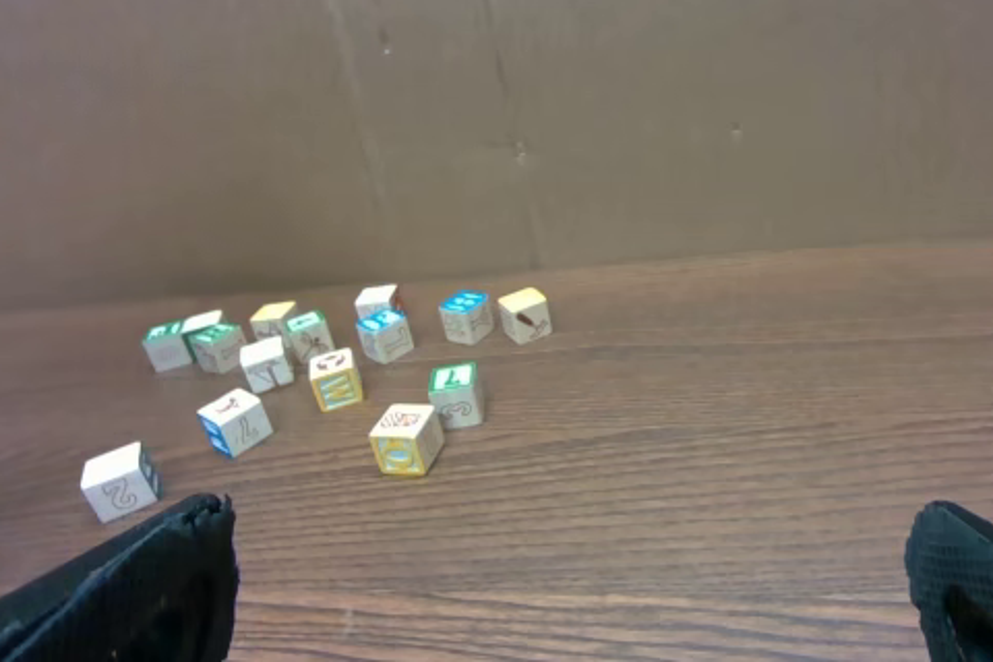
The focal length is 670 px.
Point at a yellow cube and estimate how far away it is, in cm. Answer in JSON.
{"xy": [334, 373], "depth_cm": 47.1}
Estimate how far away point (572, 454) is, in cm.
39.9
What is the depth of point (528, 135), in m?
0.604
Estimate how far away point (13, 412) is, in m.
0.548
